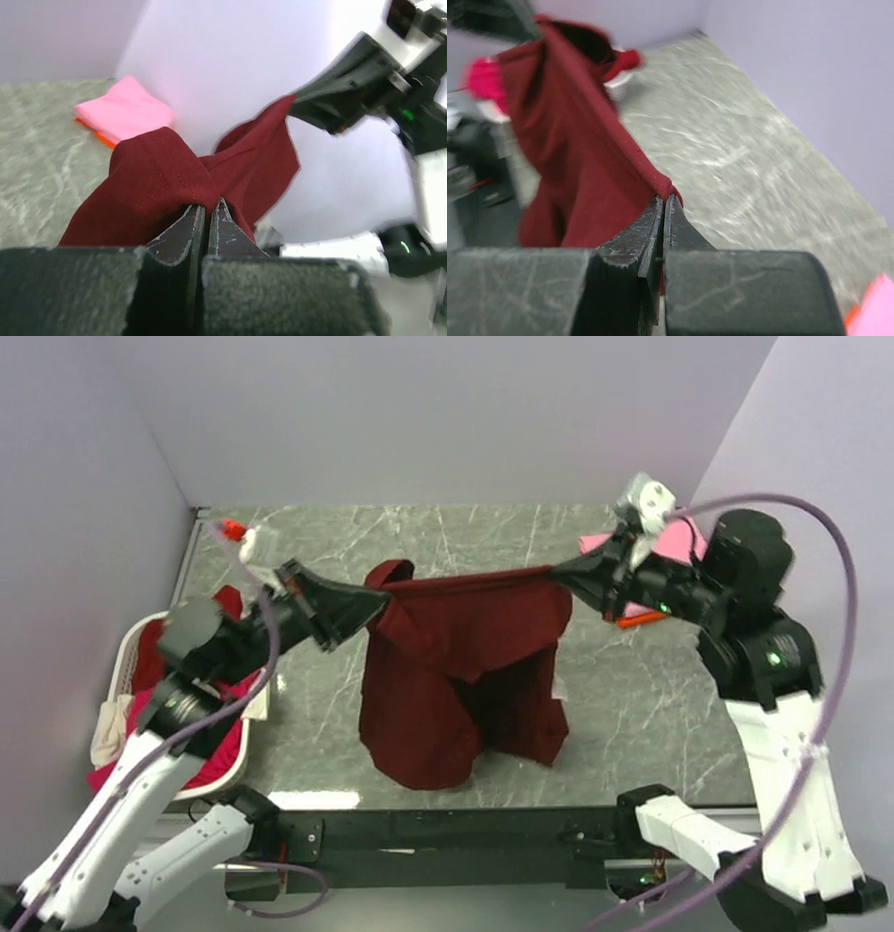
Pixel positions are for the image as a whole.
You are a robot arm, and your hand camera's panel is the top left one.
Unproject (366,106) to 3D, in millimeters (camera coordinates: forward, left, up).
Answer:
(319, -169, 74)

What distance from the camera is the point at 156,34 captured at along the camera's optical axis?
83.9cm

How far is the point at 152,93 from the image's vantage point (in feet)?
3.01

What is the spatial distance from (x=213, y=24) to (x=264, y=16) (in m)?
0.14

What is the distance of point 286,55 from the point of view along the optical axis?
2.358ft

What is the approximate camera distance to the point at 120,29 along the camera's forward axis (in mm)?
817

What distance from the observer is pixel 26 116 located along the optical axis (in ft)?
2.05

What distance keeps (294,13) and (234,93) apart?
25.8cm

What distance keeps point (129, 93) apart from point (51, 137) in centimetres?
28.5

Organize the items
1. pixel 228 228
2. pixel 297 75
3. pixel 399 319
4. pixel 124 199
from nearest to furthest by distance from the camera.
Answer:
pixel 228 228 < pixel 124 199 < pixel 297 75 < pixel 399 319

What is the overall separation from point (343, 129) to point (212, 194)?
260 mm

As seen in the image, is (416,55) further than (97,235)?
Yes

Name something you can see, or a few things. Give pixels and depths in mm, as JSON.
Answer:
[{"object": "cloth", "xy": [157, 182], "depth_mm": 134}, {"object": "pink shirt", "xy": [124, 109], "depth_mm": 787}]

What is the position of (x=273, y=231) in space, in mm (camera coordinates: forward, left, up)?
(912, -170, -205)

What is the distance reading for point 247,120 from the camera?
0.82 meters

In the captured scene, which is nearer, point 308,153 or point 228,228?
point 228,228

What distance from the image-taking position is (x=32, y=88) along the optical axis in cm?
69.0

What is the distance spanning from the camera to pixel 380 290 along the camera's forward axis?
91.3cm
